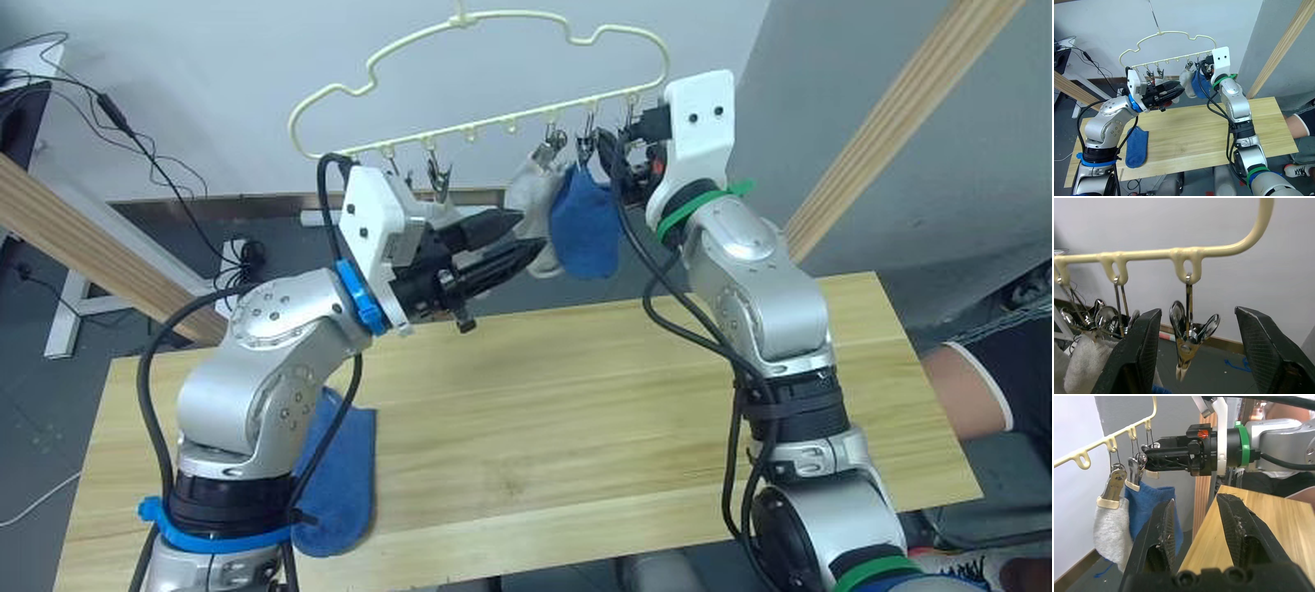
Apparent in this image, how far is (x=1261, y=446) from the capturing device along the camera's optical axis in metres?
0.185

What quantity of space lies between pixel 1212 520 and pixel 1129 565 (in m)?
0.409

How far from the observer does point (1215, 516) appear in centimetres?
47.6

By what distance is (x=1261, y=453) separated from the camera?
183 millimetres

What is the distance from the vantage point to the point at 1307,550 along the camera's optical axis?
37.5cm

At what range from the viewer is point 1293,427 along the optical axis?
17.2cm

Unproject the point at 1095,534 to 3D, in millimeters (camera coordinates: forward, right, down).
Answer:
(148, -88, 39)

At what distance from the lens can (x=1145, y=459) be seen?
16.9 centimetres

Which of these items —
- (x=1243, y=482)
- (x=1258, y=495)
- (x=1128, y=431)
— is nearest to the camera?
(x=1128, y=431)

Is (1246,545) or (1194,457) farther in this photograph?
(1194,457)

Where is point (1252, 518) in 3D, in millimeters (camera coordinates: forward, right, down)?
(73, 30, 11)

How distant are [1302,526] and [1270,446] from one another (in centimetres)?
36.9

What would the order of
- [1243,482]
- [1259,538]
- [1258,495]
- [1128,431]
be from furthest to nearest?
[1243,482] → [1258,495] → [1128,431] → [1259,538]

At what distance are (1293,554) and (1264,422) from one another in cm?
32.6

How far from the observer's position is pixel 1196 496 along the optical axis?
56.4 centimetres

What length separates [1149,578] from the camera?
2.26 inches

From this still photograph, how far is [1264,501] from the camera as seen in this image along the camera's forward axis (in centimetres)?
53.1

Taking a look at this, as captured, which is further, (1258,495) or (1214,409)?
(1258,495)

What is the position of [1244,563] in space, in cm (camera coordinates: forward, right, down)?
(7.1, 2.5, 3.1)

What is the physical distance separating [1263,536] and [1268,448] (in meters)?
0.148

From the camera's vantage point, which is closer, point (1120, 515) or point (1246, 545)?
point (1246, 545)

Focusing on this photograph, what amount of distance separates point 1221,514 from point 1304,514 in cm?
50.0
